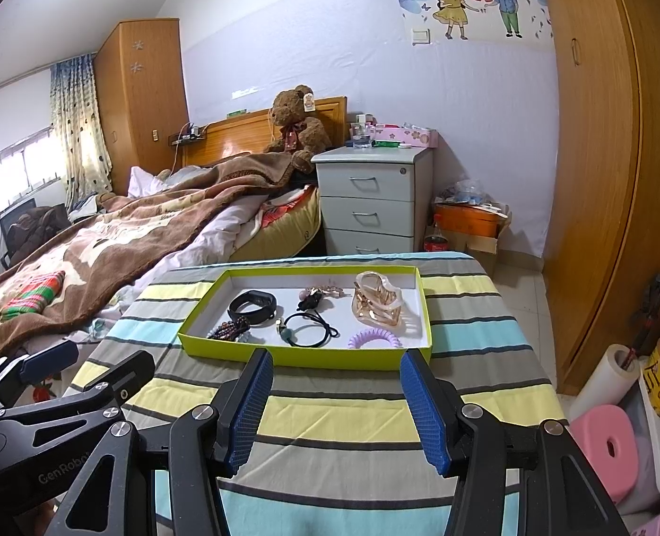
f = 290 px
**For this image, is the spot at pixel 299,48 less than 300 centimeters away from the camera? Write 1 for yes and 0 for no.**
1

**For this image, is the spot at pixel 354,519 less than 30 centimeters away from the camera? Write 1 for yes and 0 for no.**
1

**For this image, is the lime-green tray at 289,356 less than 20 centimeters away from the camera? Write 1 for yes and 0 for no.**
0

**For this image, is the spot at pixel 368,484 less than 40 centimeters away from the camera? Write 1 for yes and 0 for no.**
1

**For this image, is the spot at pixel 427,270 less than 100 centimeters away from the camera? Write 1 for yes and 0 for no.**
1

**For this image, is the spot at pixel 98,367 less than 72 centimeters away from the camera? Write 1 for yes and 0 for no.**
1

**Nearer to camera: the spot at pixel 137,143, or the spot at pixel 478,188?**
the spot at pixel 478,188

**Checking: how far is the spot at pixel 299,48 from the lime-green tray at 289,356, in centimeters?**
174.7 centimeters

